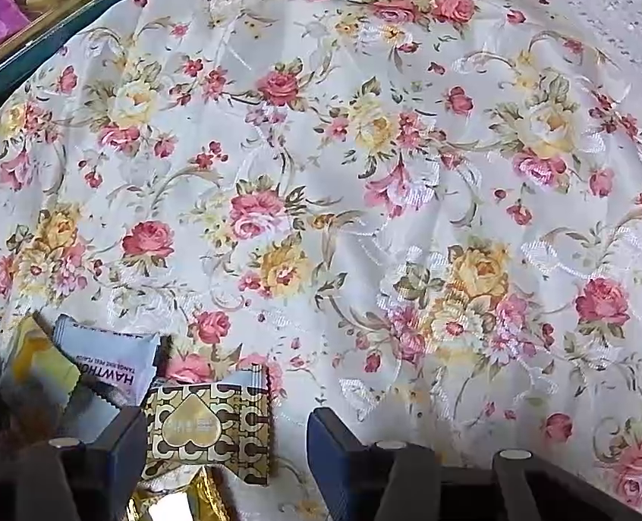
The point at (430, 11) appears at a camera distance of 0.281 meters.
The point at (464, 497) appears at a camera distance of 0.087 meters.
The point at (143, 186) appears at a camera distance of 0.274 meters.
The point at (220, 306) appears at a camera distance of 0.251 meters.
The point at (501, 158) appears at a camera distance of 0.249 meters.
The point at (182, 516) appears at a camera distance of 0.215 meters.
